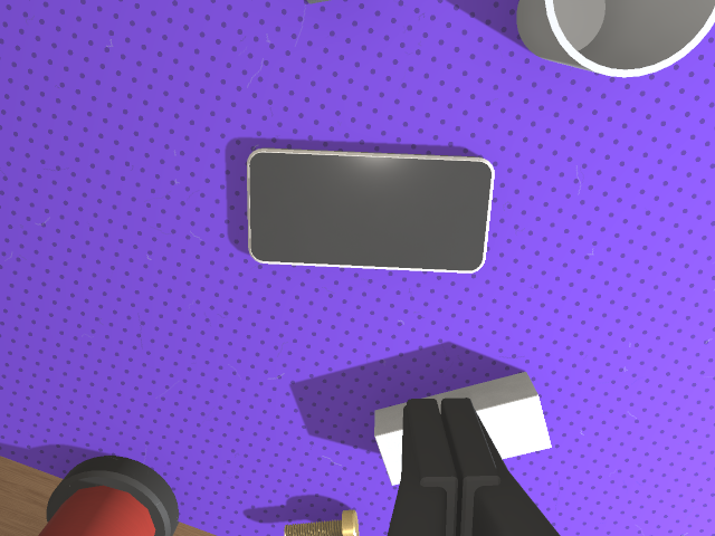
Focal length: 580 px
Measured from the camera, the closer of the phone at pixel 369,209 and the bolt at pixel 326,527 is the phone.
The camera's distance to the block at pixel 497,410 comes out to 0.357 m.
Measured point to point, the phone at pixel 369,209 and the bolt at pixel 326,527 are 0.230 m apart.
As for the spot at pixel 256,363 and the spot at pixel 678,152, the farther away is the spot at pixel 256,363.
